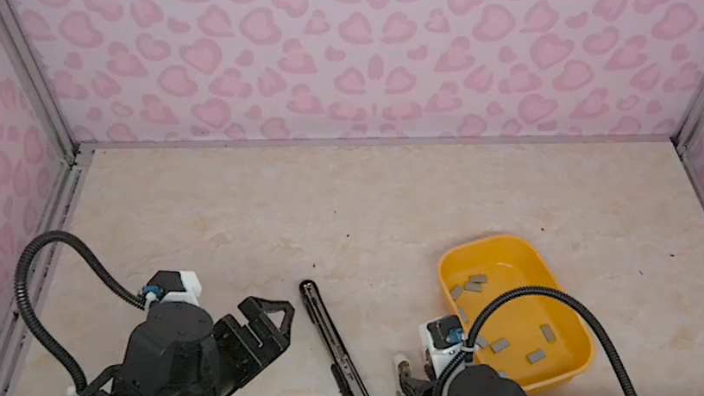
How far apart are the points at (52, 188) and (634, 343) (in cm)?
105.2
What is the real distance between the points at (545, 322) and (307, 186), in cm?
47.2
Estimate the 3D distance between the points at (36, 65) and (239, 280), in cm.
51.7
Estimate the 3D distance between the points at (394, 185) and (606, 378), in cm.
46.9
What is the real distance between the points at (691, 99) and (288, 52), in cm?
75.2
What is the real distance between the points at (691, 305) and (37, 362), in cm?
100.1
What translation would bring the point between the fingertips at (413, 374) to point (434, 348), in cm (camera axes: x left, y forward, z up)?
-1.3, -9.9, 5.8
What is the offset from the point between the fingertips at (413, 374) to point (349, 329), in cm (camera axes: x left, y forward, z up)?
8.1, 15.2, 2.8
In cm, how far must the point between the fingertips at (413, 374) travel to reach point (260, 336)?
26.6
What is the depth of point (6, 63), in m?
1.080
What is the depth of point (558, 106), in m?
1.215
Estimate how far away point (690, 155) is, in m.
1.272
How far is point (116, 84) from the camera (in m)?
1.168
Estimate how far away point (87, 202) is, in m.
1.164
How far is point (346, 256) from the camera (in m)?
1.074
